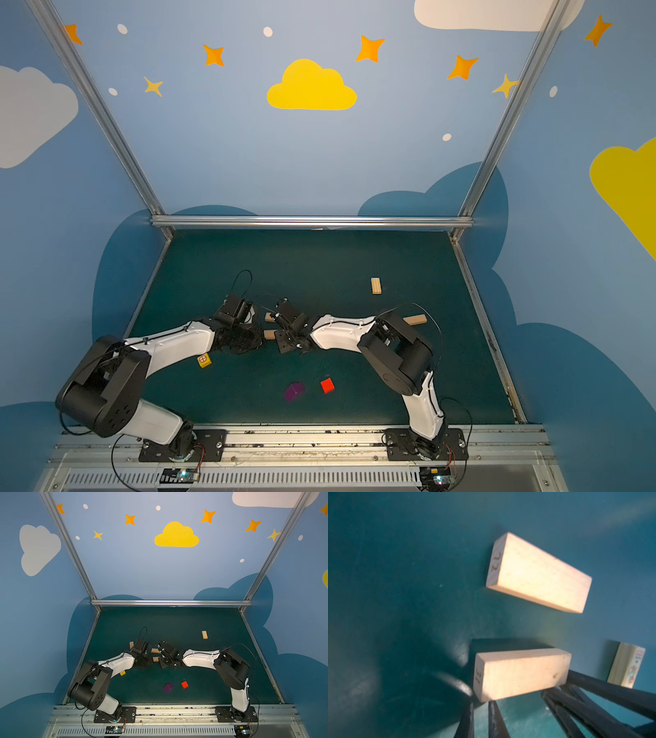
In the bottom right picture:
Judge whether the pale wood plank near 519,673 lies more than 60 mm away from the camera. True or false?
True
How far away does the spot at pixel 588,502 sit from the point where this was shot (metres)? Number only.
0.116
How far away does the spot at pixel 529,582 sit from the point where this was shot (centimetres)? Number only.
8.2
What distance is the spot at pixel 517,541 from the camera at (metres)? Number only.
0.076
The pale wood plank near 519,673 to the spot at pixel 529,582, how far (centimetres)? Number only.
5.1
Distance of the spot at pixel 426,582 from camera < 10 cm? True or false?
True
